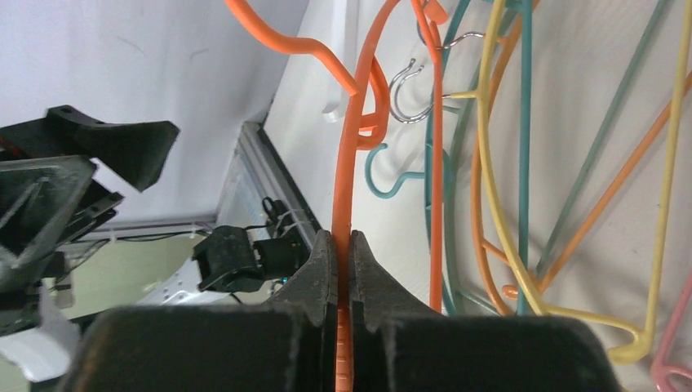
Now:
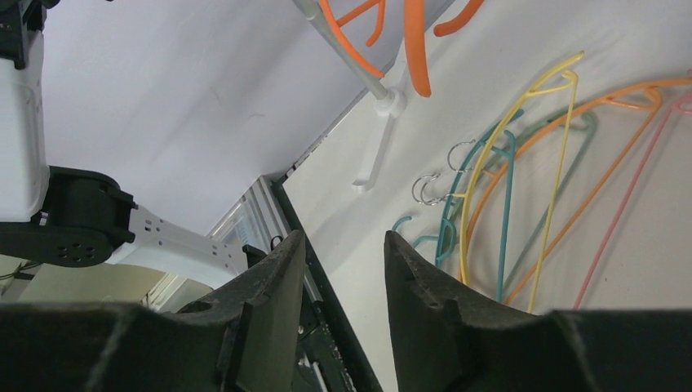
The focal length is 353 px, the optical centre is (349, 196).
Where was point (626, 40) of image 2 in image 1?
out of view
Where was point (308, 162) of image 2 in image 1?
[283, 88]
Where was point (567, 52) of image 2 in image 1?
out of view
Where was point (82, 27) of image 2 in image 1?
out of view
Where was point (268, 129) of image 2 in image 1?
[222, 65]
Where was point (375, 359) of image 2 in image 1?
hidden
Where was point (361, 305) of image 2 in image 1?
hidden
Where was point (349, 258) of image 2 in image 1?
hidden
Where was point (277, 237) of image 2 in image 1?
[271, 193]
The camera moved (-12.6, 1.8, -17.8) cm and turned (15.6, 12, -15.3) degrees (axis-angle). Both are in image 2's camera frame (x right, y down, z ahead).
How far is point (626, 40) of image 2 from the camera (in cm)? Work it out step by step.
Match in image 1: out of view, so can't triangulate
Estimated depth ≈ 47.0 cm
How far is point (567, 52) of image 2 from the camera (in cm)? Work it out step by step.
Match in image 1: out of view, so can't triangulate
Estimated depth ≈ 51.4 cm
